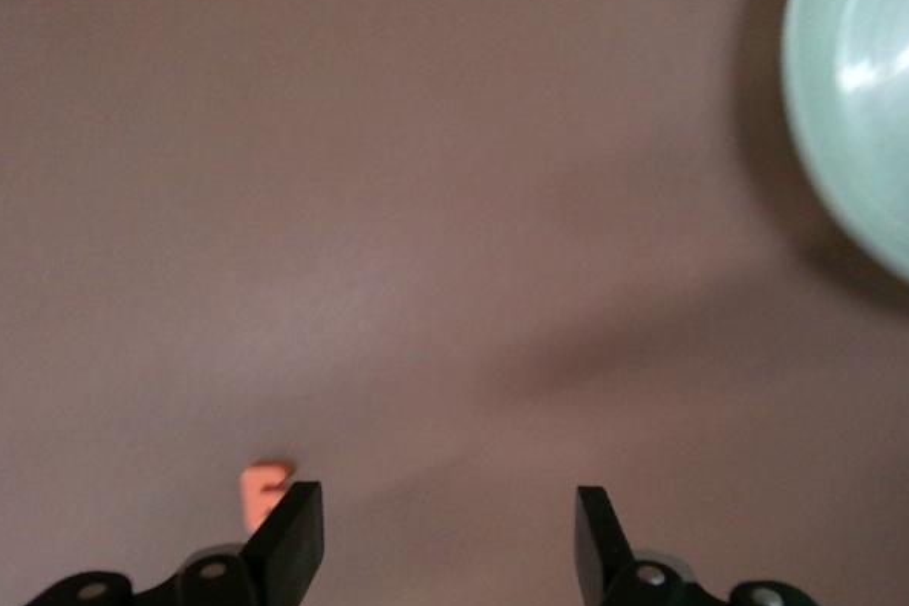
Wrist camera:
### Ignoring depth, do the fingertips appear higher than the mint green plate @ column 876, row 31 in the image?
No.

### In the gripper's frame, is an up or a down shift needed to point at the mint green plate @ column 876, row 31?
Up.

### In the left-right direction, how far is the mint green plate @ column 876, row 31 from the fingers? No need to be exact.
Right 6 in.

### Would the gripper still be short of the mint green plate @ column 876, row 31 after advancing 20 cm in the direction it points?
No.

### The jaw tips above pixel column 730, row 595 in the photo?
Yes.

